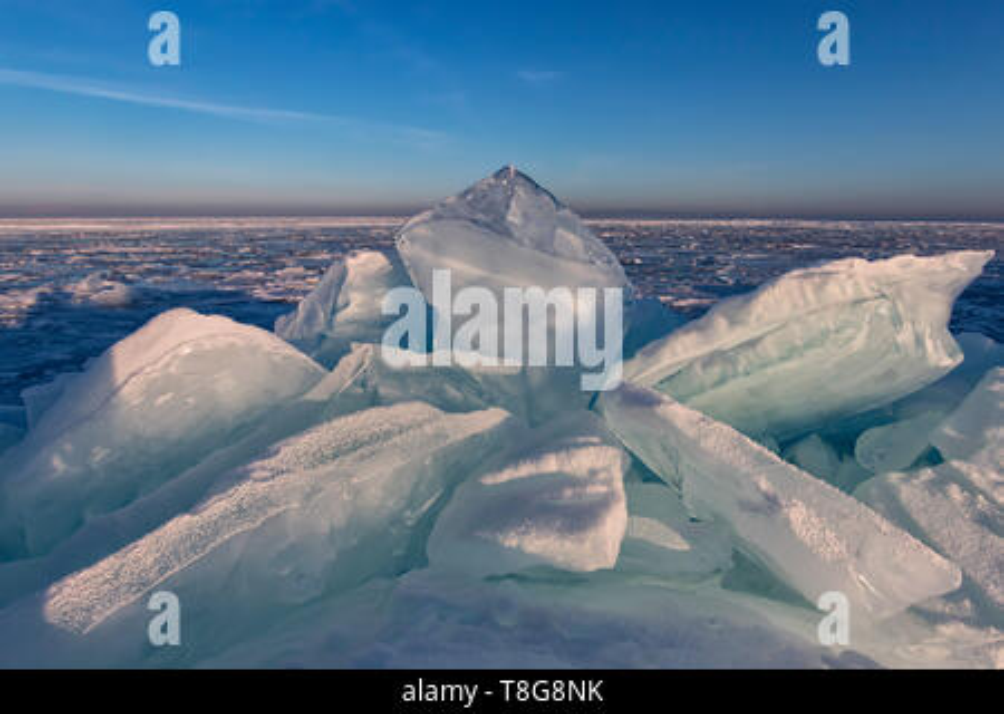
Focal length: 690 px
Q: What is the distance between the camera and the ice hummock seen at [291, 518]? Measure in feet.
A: 4.2 ft.
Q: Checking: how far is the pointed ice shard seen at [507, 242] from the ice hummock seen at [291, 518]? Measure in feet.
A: 3.2 ft.
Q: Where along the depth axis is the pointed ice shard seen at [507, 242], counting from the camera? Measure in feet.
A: 6.3 ft.
